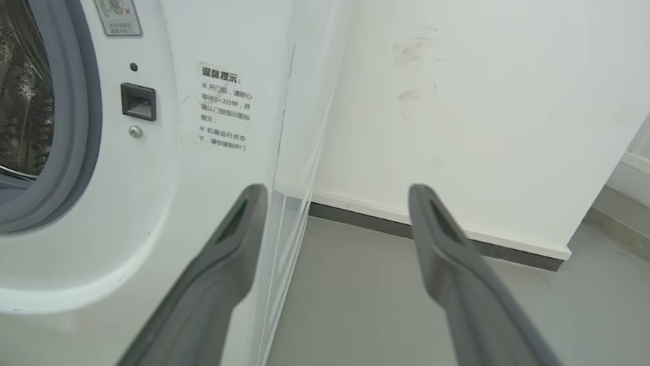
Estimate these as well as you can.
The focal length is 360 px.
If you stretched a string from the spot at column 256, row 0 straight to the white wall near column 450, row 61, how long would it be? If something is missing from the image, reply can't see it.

67.8 cm or so.

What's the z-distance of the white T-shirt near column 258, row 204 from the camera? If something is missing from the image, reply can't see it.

can't see it

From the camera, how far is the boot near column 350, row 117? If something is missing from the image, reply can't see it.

can't see it

